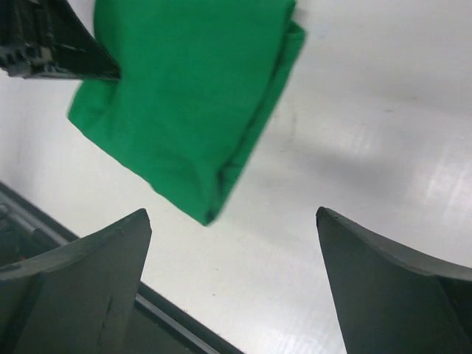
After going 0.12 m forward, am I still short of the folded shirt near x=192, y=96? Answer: Yes.
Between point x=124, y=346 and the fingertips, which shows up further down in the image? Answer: Point x=124, y=346.
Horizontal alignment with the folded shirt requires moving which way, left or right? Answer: Left.
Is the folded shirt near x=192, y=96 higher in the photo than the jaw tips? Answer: Yes.
